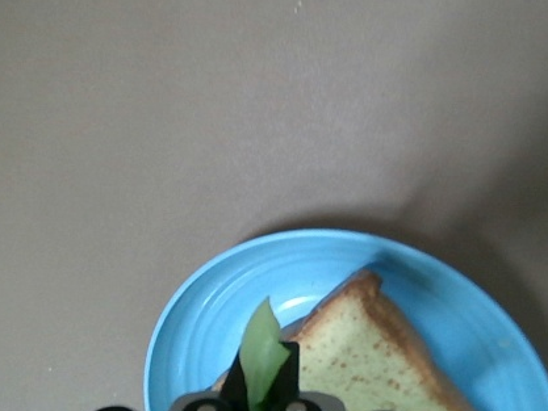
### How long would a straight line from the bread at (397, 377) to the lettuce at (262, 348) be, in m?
Close to 0.082 m.

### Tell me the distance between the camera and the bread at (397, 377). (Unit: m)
Maybe 0.199 m.

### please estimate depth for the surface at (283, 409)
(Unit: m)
Its depth is about 0.119 m.

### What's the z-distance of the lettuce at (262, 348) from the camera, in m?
Around 0.143 m.

